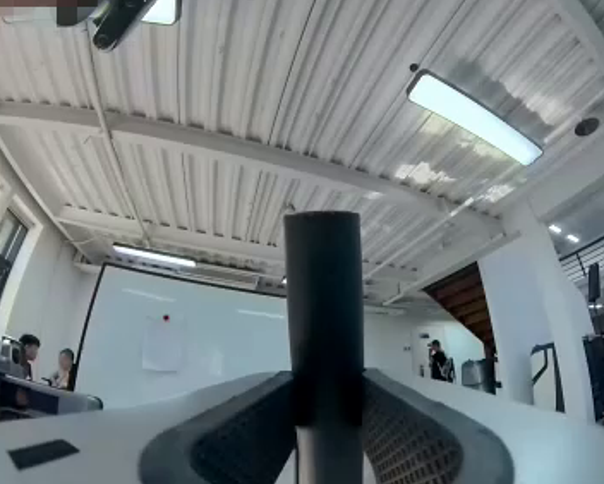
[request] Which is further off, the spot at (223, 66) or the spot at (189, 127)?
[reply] The spot at (189, 127)
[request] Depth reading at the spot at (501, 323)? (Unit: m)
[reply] About 2.57 m
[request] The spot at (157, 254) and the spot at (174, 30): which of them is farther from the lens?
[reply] The spot at (157, 254)
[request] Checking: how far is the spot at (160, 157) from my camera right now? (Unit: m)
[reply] About 2.26 m
